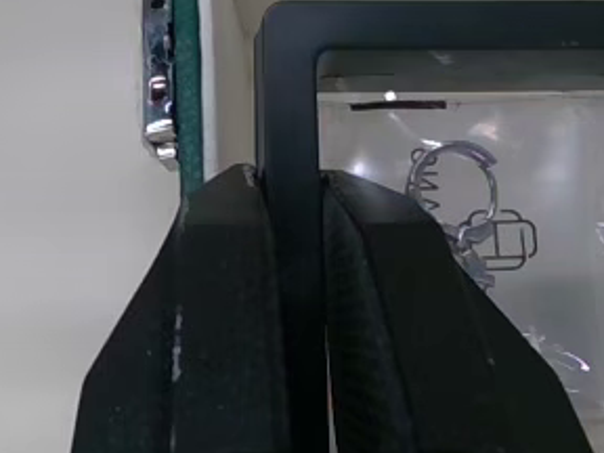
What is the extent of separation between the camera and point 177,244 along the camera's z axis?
7.8cm

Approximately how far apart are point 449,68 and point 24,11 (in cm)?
14.9

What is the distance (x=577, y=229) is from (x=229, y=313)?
60 millimetres

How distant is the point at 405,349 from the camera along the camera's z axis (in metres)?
0.067

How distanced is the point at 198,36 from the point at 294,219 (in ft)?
0.137

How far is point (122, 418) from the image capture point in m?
0.063

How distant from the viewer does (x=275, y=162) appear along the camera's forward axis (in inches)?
3.88

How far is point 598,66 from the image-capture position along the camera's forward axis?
105 millimetres

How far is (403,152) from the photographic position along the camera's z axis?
0.368ft

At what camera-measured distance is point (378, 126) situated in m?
0.112

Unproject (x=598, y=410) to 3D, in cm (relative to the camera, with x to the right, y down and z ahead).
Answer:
(3.7, 2.3, 11.2)

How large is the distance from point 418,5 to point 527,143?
2.3 cm

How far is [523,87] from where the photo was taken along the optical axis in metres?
0.110

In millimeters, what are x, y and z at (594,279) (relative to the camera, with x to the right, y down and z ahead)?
(37, 7, 111)

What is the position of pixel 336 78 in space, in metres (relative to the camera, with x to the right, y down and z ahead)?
(0.005, -0.020, 0.110)

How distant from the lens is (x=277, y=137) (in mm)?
100
